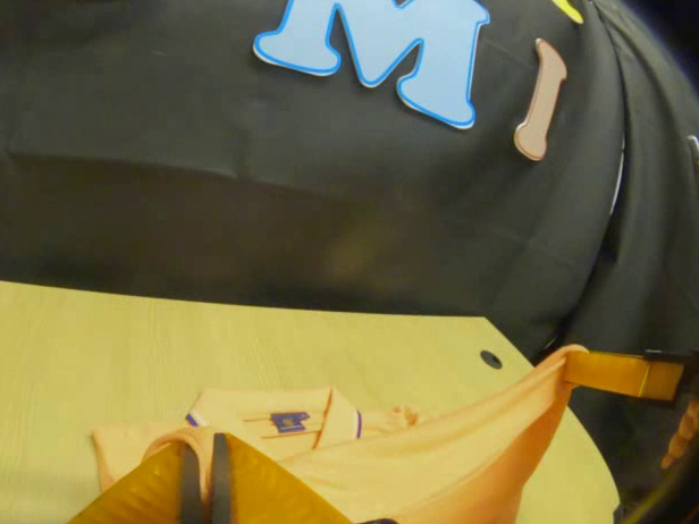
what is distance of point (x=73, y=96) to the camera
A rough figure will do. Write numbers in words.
Thirty centimetres
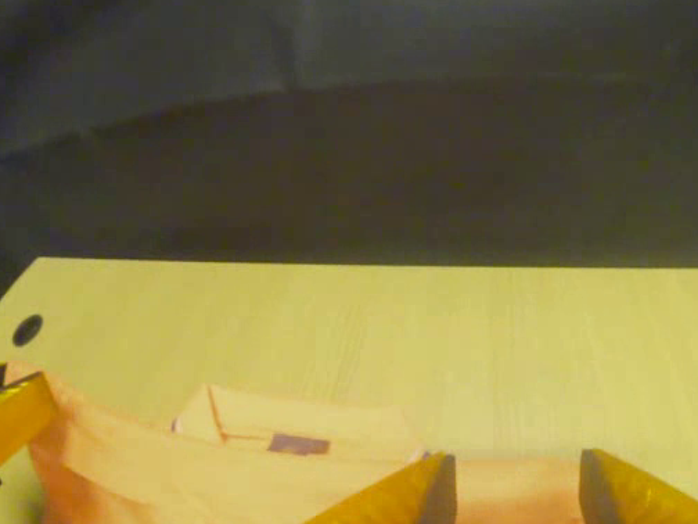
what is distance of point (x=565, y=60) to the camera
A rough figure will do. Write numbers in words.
Twenty-eight centimetres
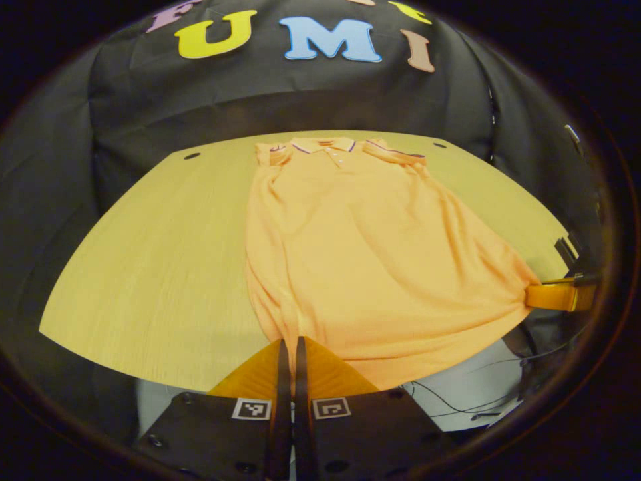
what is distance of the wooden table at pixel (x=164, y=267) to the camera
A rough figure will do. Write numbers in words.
Twenty centimetres
